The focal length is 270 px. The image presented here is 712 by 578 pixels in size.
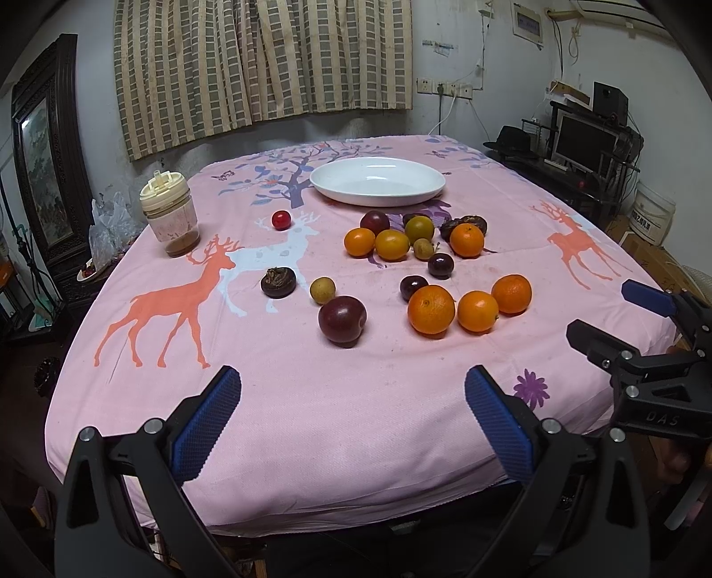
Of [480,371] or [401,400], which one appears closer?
[480,371]

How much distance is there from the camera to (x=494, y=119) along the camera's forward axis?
1214 mm

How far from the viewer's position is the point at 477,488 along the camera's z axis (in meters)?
0.160

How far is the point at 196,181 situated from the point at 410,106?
987 mm

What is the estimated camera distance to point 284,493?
139mm

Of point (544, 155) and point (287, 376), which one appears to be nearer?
point (287, 376)

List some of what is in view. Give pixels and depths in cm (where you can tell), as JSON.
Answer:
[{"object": "large dark plum", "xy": [341, 321], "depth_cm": 22.0}, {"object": "empty white plate", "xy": [377, 181], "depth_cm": 52.8}, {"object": "pink tablecloth", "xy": [356, 400], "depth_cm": 18.5}, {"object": "plastic jar", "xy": [169, 214], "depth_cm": 32.2}, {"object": "monitor", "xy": [583, 142]}, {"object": "red cherry tomato", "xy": [281, 219], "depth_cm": 39.2}]

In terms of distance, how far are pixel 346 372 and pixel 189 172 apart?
142.4cm

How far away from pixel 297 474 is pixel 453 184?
562 mm

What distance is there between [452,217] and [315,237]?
22.0 cm

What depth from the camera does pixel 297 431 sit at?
6.63 inches

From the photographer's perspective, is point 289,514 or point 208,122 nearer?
point 289,514

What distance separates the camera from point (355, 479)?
145 millimetres

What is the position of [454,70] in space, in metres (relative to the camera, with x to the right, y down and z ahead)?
(0.551, -1.193, 1.031)

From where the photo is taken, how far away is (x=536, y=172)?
1041mm

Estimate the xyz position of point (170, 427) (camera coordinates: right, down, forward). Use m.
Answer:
(-0.056, 0.042, 0.063)

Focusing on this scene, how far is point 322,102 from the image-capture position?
101.0cm

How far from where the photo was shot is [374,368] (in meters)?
0.207
